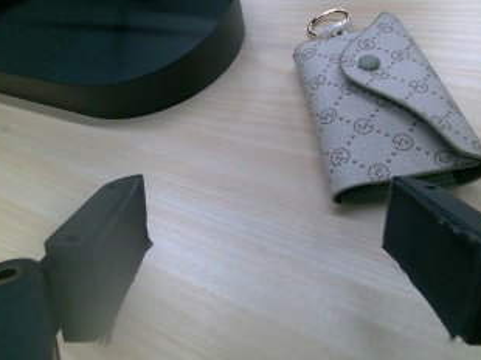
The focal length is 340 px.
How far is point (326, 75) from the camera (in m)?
0.176
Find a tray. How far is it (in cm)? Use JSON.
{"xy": [106, 53], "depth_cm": 26.3}
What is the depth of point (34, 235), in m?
0.182
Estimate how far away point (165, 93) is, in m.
0.207
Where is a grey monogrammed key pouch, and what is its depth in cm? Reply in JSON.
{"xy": [394, 129], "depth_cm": 15.0}
